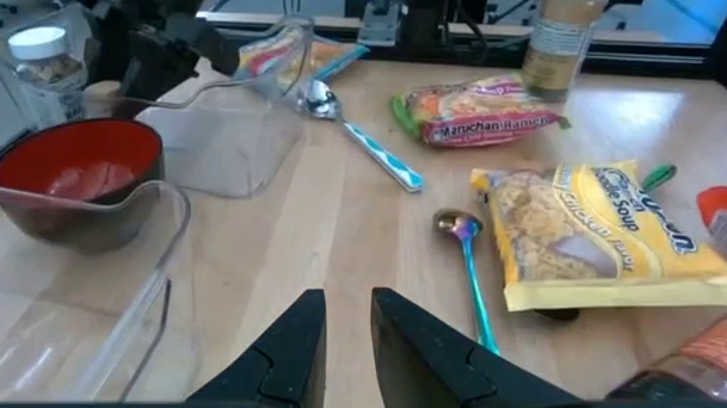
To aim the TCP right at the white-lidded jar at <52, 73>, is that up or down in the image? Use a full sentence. In the camera picture, the vertical way to aim at the white-lidded jar at <52, 73> is up.
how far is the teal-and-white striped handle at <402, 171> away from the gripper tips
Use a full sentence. The separation between the fingertips and the teal-and-white striped handle at <402, 171> measures 0.296 m.
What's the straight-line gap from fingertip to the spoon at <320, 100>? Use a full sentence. Measured at the fingertips, my distance to the spoon at <320, 100> is 0.402 m.
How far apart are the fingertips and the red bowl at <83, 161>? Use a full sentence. The red bowl at <83, 161> sits 0.305 m from the gripper's fingertips.
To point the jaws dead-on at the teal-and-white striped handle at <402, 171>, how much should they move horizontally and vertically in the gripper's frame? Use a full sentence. To line the gripper up with the teal-and-white striped handle at <402, 171> in its own frame, it should move 0.075 m to the right and 0.036 m down.
